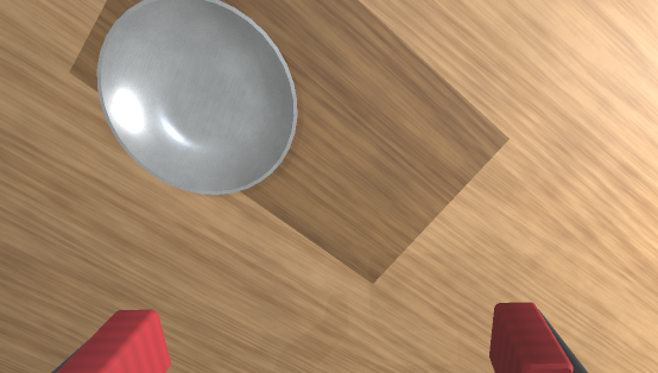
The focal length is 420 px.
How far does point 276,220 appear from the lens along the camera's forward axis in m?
0.43

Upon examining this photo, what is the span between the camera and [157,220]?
442 millimetres

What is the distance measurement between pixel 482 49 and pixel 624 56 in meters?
0.12

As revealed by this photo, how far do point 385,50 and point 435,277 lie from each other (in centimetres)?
23.1

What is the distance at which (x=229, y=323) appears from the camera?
0.47 metres

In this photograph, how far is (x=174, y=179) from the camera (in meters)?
0.39

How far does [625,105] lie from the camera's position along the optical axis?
13.86 inches

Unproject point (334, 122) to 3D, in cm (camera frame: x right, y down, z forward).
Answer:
(0.8, -5.6, 39.0)

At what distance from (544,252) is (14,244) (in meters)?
0.54

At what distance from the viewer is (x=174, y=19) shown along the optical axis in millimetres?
363

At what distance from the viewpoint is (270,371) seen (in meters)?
0.49

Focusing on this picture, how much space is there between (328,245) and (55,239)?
0.894 ft

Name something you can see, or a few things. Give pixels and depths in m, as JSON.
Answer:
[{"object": "bowl", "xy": [197, 93], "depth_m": 0.392}]

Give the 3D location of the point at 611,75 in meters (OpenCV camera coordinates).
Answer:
(0.250, -0.098, 0.346)

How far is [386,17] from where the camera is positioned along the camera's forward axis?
1.171 ft
